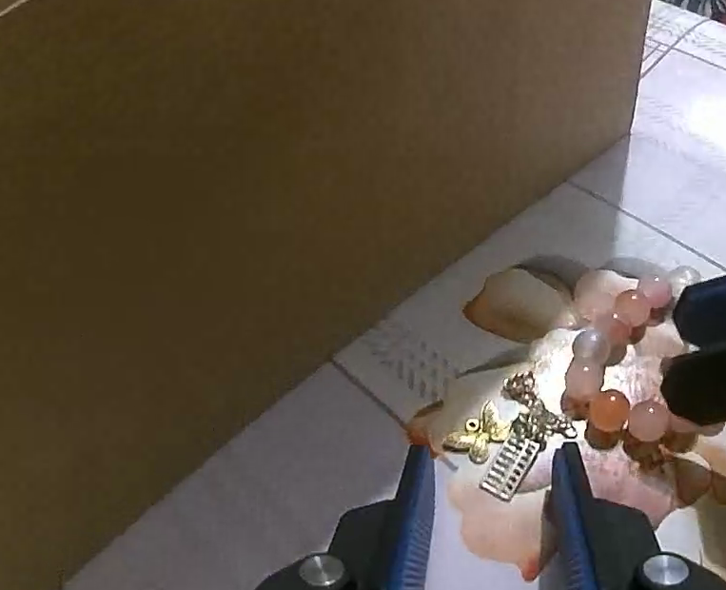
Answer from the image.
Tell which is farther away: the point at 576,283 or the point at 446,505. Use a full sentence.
Of the point at 576,283 and the point at 446,505, the one farther from the camera is the point at 576,283.
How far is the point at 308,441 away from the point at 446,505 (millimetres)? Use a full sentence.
A string stretched from the point at 308,441 to the point at 446,505 would measure 38 millimetres.
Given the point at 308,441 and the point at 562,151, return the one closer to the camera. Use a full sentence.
Comparing how far the point at 308,441 and the point at 562,151 are from the camera, the nearer is the point at 308,441.
